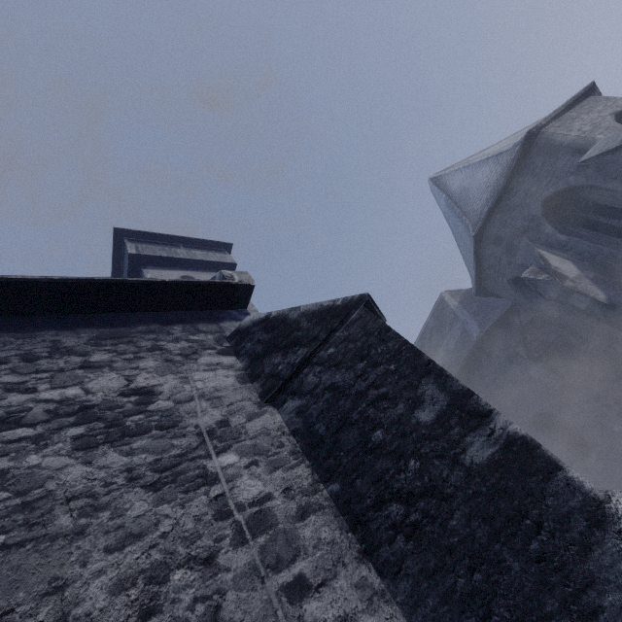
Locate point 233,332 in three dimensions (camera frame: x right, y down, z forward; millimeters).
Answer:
(-1098, 311, 4418)

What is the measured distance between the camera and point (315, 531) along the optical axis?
8.26 ft

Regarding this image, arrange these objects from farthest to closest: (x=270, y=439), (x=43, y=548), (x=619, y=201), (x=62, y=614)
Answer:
(x=619, y=201) > (x=270, y=439) > (x=43, y=548) > (x=62, y=614)

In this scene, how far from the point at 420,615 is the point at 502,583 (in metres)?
0.61

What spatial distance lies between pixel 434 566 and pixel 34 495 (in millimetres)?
2872

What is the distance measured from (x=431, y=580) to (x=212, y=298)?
417 cm

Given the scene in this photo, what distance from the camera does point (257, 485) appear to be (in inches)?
107

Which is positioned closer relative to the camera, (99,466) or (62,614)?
(62,614)

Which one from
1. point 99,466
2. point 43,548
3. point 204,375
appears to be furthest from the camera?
point 204,375

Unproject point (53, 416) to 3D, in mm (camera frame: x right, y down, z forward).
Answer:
(-2244, 921, 2715)

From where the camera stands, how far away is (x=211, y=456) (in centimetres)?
282

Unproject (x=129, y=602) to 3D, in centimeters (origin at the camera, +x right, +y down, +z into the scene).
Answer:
(-108, 174, 185)

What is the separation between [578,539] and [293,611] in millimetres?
1873

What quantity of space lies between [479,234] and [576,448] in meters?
8.92

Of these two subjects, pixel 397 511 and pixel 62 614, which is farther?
pixel 397 511

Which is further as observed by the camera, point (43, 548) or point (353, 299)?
point (353, 299)

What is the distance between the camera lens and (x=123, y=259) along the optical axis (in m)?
11.3

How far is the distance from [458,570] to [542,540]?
0.59 metres

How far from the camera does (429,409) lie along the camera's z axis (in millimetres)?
2689

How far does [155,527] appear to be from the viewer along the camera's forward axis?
222 cm

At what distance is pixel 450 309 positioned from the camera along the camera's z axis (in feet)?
56.3

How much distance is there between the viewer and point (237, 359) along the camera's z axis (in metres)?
4.14

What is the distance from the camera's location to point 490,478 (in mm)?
2285
